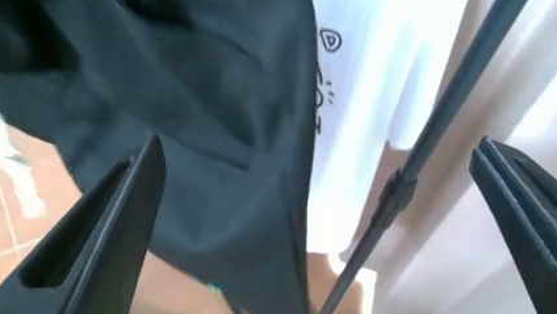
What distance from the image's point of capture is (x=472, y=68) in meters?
0.310

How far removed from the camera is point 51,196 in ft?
4.087

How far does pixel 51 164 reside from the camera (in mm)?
1308

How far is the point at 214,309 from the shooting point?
1.117 meters

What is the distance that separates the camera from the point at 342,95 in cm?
65.9

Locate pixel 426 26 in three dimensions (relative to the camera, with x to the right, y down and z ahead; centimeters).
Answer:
(19.2, -16.9, 54.8)

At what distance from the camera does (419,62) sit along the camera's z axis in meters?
0.588

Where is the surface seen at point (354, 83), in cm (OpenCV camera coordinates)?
(11.4, -11.0, 63.6)

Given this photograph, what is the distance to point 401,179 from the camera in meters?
0.435

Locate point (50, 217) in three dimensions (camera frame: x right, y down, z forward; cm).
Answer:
(-65.1, 17.3, 120.8)

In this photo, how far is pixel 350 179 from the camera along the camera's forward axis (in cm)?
77.5

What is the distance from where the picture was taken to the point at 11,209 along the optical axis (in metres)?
1.201
